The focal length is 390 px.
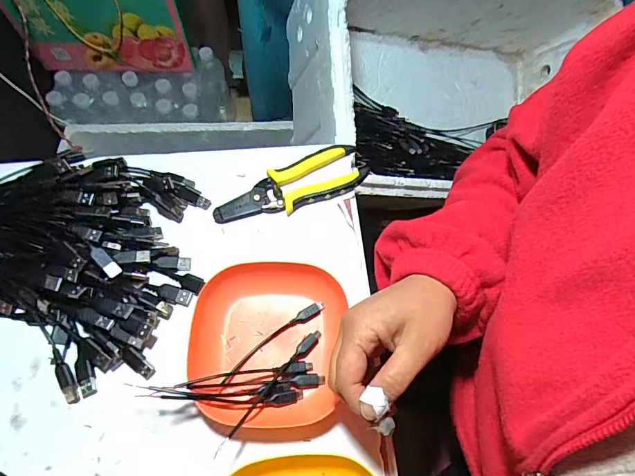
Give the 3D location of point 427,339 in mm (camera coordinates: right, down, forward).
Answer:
(77, 71, 277)

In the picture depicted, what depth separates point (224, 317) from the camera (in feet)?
1.218

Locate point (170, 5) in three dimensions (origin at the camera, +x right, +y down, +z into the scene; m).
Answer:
(-0.270, -0.427, 0.725)

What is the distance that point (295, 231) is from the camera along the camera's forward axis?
0.469m

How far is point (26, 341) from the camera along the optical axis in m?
0.365

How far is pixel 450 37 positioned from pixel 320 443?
716 millimetres

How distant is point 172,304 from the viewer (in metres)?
0.381

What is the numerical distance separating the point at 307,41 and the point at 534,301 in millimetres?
481

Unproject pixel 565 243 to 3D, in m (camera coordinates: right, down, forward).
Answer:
(0.153, 0.003, 0.244)

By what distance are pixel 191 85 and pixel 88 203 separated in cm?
56.0

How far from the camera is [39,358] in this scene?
0.359 meters

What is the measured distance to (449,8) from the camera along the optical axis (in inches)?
25.37

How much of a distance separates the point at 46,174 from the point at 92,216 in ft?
0.227

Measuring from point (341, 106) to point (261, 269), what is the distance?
237 mm

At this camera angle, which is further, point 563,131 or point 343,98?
point 343,98

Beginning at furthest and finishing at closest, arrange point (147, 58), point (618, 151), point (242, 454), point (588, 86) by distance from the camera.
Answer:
point (147, 58), point (242, 454), point (588, 86), point (618, 151)

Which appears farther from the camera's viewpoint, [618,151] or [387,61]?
[387,61]

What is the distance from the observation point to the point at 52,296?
357 mm

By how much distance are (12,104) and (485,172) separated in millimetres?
773

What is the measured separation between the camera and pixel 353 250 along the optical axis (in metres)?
0.469

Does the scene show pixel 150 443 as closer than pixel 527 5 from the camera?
Yes

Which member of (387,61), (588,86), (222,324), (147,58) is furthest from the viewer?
(147,58)

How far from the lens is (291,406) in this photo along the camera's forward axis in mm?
340
